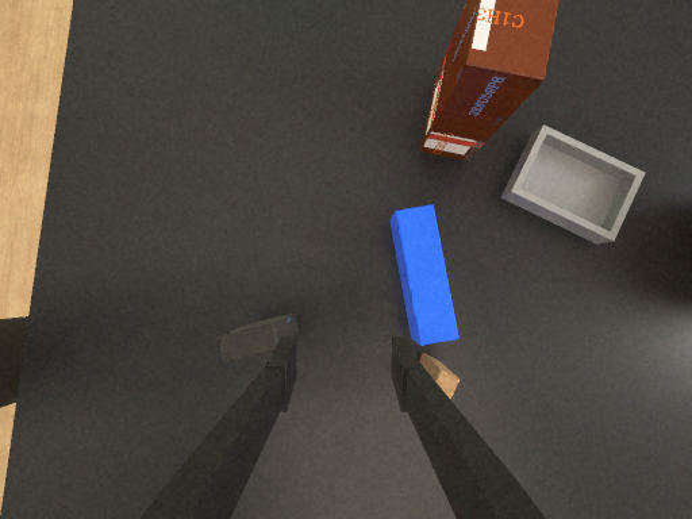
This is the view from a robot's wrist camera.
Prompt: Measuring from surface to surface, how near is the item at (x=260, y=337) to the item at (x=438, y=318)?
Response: 8.3 cm

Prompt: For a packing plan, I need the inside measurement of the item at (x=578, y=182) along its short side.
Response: 4.6 cm

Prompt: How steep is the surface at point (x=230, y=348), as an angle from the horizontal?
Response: 0°

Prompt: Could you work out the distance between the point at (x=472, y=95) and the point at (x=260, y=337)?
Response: 17.6 cm

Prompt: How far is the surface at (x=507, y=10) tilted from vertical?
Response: 90°

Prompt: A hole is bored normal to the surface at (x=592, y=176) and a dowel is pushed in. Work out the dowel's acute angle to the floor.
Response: 89°

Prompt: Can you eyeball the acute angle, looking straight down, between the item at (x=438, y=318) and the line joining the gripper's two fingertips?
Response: 80°

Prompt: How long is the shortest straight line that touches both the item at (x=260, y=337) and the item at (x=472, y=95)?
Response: 15.9 cm

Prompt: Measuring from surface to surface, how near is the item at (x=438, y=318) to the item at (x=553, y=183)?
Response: 6.2 cm

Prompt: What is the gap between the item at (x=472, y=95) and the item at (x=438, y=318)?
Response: 4.9 cm

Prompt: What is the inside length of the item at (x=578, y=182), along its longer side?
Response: 7.1 cm

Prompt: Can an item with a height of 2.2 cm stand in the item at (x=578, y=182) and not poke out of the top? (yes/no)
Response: no

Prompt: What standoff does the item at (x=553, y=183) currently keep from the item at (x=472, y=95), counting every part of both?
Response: 3.6 cm

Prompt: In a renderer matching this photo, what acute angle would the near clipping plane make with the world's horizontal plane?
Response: 4°

